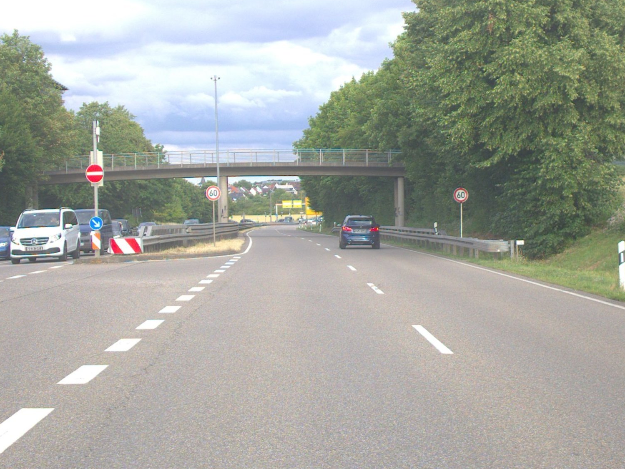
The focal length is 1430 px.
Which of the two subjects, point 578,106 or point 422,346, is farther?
point 578,106

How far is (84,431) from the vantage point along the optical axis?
32.9 ft

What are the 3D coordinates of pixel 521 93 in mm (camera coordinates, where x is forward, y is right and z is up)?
(48432, 7077, 4754)

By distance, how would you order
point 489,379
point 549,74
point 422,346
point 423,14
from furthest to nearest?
point 423,14 → point 549,74 → point 422,346 → point 489,379

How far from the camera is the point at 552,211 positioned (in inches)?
2018

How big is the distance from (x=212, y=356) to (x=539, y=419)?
5319 mm

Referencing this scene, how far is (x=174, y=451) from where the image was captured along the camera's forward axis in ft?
30.3

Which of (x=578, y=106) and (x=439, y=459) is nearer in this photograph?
(x=439, y=459)

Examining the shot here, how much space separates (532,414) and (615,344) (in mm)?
6235

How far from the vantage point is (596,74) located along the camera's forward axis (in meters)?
49.8

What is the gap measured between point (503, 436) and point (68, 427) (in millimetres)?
3066

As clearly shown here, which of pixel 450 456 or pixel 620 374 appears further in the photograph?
pixel 620 374

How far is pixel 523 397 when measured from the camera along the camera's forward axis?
1192 centimetres

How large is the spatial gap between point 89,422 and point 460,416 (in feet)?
9.04

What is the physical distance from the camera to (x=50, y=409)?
36.3 ft

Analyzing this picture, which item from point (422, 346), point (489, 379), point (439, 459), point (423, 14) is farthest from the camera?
point (423, 14)

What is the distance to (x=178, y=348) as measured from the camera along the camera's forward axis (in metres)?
16.2

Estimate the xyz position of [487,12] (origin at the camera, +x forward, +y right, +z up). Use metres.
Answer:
(50.30, 6.14, 7.77)

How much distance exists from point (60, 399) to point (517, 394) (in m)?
3.84

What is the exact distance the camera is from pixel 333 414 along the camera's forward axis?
10.9m

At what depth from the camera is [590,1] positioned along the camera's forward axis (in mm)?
51494

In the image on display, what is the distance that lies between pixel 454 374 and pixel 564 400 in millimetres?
1976

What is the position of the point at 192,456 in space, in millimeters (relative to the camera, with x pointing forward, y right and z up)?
(8922, -752, -1374)
